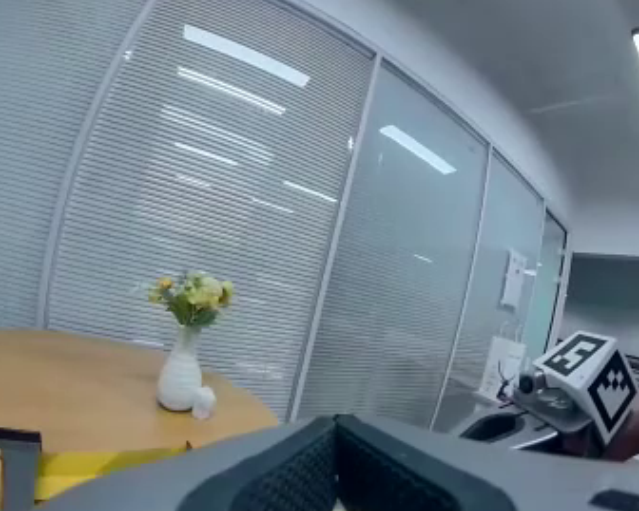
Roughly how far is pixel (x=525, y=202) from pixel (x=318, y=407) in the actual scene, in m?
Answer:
2.39 metres.
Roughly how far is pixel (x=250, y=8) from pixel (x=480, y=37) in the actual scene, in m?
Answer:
1.94 metres.
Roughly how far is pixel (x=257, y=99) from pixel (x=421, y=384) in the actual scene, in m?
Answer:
1.82 metres.
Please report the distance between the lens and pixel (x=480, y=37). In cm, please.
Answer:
188 centimetres.
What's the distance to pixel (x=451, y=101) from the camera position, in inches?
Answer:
66 inches.
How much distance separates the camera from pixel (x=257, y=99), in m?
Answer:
1.14 metres.
